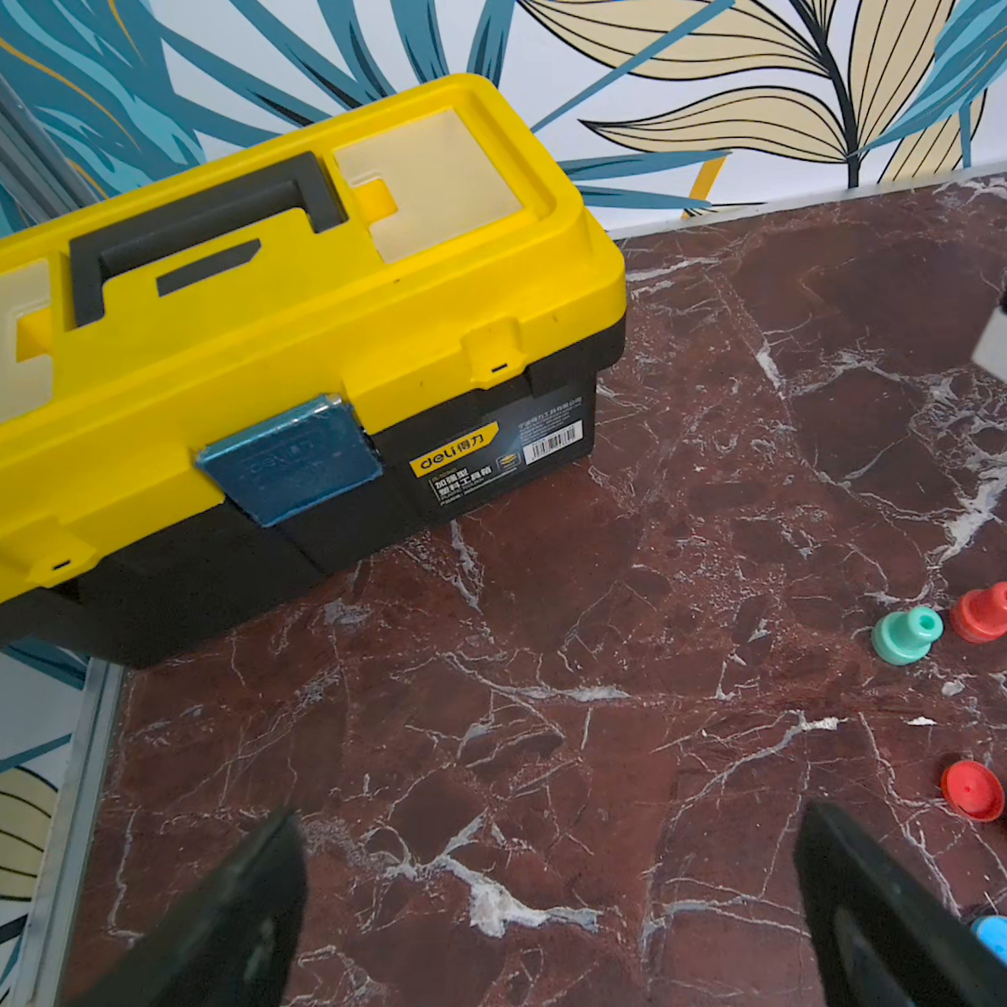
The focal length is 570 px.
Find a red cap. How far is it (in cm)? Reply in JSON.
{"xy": [972, 788], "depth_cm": 29.7}
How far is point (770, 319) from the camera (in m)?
0.455
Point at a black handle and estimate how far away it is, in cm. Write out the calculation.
Pixel: (183, 223)
Endpoints: (71, 285), (330, 182)
Size in the image = sqrt((330 - 71)**2 + (285 - 182)**2) = 279 px
True size ~ 12.8 cm
Distance from the camera = focal length * true size / size in the image = 570 * 12.8 / 279 = 26.2 cm
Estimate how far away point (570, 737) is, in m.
0.325
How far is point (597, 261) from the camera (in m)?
0.271
